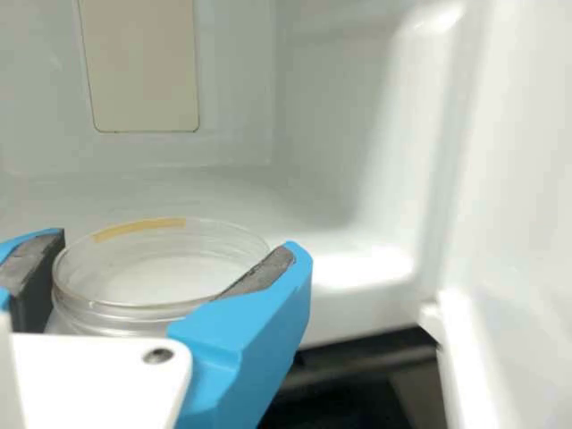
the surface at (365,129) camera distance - 26.7 centimetres
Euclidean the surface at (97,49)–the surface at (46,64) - 4.9 centimetres
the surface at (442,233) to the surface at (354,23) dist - 15.3 centimetres
